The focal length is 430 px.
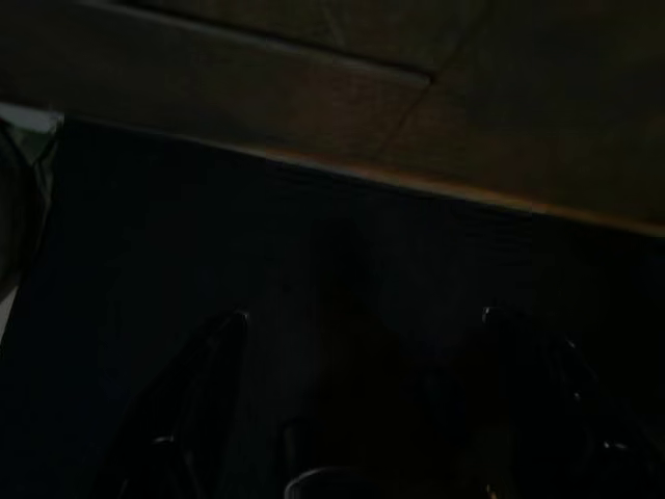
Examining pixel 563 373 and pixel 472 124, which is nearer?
pixel 563 373

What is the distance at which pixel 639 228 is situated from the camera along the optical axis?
824 mm

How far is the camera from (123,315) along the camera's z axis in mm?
638

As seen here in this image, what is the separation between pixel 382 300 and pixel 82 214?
1.623ft

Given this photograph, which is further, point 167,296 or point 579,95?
point 167,296

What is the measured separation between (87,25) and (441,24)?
0.320 m

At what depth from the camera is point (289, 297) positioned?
678 mm

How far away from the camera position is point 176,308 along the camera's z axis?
0.650m

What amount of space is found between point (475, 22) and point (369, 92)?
142 millimetres

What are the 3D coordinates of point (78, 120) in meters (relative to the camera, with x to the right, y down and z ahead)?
(-0.403, -0.192, 0.649)

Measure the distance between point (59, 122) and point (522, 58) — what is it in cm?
66.5

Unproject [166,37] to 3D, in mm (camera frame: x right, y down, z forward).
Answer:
(-160, -192, 391)

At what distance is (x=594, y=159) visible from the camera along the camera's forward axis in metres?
0.539

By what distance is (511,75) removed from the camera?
38.7 centimetres

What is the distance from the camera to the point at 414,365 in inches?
27.25

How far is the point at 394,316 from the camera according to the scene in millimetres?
699

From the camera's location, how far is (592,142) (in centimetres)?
49.6

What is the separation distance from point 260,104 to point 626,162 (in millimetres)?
468

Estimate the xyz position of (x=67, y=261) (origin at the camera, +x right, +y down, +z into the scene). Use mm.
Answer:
(-414, 27, 638)

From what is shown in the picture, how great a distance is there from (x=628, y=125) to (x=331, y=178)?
0.417 metres

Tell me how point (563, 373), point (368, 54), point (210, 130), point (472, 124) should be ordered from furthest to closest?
point (210, 130) > point (472, 124) > point (368, 54) > point (563, 373)

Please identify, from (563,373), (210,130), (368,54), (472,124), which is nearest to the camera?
(563,373)
